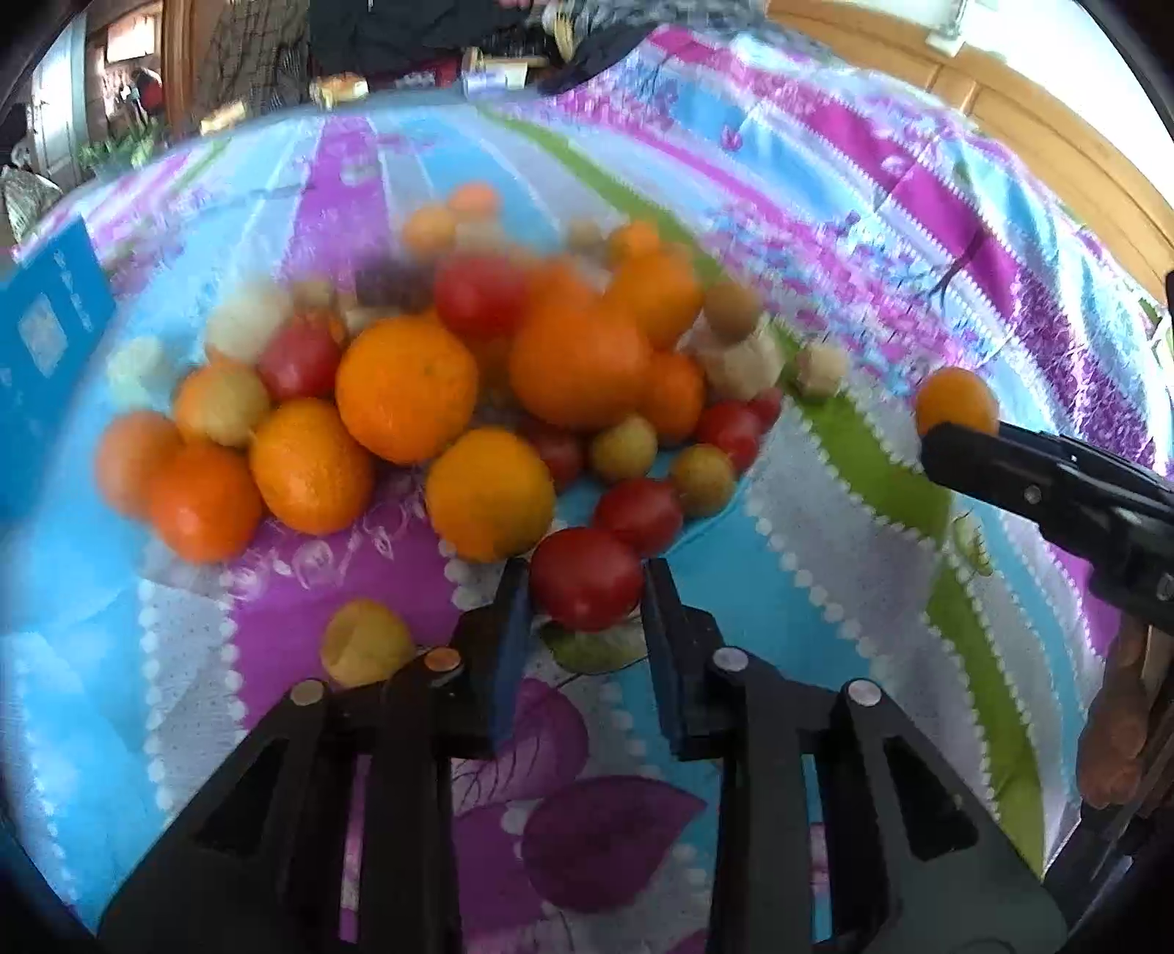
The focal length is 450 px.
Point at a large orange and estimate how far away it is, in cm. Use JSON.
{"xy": [405, 385], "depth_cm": 10.9}
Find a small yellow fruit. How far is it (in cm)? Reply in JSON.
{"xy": [368, 643], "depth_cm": 9.8}
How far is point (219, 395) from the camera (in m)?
0.103
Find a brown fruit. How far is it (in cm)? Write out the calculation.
Position in the image: (703, 478)
Endpoints: (689, 447), (718, 512)
Apparent span = √((718 - 689)² + (512 - 447)²) = 71 px
Real span ≈ 2.4 cm
Distance = focal length × real span / apparent span = 450 × 2.4 / 71 = 15.2 cm
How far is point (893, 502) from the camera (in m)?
0.172
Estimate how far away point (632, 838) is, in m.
0.088
